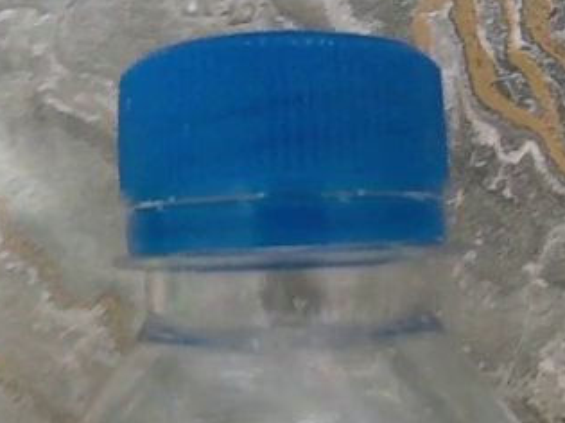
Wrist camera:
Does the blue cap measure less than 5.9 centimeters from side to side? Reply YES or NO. YES
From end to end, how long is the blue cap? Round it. 4 centimeters
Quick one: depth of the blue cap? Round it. 7 centimeters
